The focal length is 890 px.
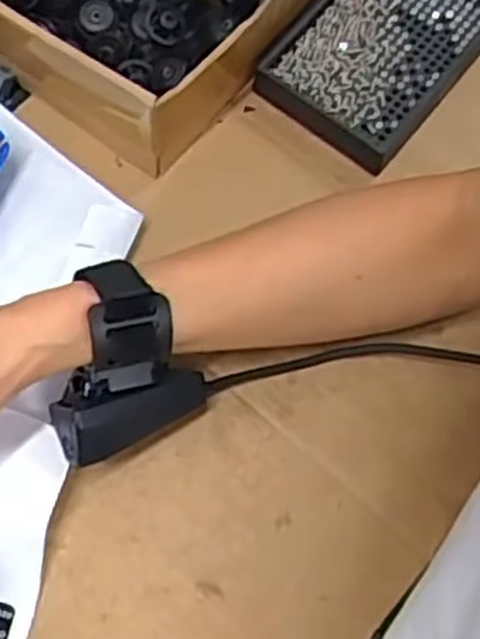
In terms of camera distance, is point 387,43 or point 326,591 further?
point 387,43

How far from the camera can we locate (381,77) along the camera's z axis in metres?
0.510

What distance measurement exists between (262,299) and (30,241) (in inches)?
5.68

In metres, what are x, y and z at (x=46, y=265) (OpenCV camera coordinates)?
(-0.102, -0.029, 0.460)

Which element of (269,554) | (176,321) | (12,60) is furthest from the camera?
(12,60)

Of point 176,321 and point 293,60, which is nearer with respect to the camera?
point 176,321

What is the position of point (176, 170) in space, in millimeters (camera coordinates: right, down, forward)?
(-36, -83, 493)

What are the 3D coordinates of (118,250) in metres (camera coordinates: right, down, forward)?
(-0.063, -0.035, 0.456)

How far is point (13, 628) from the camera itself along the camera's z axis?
1.340ft

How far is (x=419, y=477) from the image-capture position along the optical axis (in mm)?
438

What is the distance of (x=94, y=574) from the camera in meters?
0.420

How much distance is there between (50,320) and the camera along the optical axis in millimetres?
361

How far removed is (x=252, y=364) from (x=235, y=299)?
0.070 m

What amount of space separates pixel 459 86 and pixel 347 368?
192 millimetres

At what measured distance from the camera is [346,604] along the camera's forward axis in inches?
16.48

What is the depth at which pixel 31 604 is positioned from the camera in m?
0.411

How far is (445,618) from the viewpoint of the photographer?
334 millimetres

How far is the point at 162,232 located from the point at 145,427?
116 millimetres

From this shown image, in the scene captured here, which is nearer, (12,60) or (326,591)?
(326,591)

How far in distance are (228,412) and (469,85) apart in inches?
9.82

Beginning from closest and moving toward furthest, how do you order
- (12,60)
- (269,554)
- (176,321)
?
(176,321) → (269,554) → (12,60)

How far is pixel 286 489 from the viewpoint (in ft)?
1.428

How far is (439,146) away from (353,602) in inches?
10.46
